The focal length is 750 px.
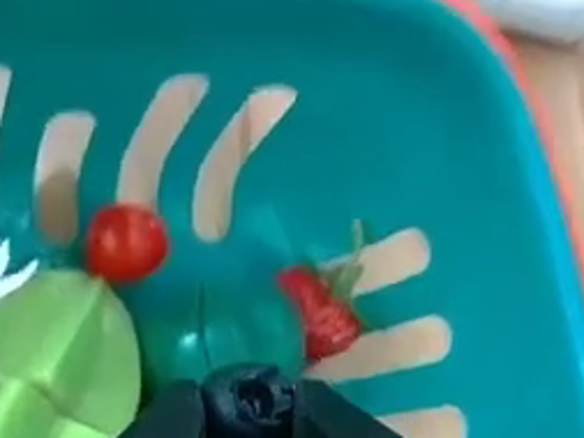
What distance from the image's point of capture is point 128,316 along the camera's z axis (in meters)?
0.205

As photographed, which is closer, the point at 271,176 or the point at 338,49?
the point at 338,49

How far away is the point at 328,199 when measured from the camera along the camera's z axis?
0.241m

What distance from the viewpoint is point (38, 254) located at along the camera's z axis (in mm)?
219

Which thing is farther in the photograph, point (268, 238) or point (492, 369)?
point (268, 238)

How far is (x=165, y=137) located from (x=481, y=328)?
4.16 inches

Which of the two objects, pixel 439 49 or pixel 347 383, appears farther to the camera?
pixel 347 383

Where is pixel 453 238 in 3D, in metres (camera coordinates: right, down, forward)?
(0.045, 0.006, 0.223)

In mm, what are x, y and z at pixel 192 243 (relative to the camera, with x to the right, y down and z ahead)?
(-33, 8, 243)

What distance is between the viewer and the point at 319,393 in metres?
0.101

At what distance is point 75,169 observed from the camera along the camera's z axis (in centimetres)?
22.1

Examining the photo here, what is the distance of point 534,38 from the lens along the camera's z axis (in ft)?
1.211

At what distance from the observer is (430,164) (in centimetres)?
22.0

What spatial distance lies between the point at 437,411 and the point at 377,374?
0.074 ft

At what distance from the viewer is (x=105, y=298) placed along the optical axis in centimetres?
19.6

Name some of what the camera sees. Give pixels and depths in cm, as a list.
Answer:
- tupperware (555, 215): 20.3 cm
- dark berry (250, 404): 10.1 cm

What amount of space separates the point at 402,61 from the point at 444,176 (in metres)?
0.037

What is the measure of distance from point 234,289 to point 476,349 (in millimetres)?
70
